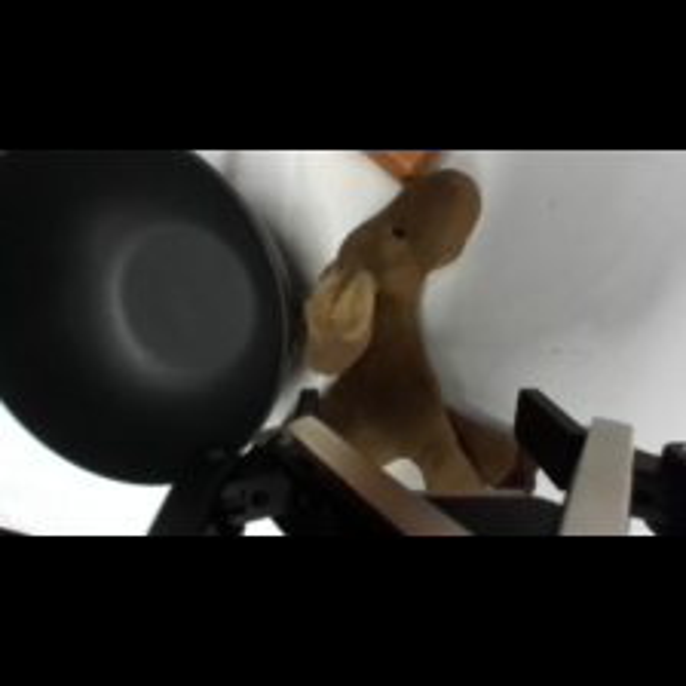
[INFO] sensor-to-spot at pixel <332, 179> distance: 19.6 cm
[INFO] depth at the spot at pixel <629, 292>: 18.8 cm
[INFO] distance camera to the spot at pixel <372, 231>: 16.2 cm
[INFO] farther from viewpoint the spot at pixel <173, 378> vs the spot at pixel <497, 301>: the spot at pixel <173, 378>
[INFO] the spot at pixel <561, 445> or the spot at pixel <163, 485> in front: the spot at pixel <561, 445>
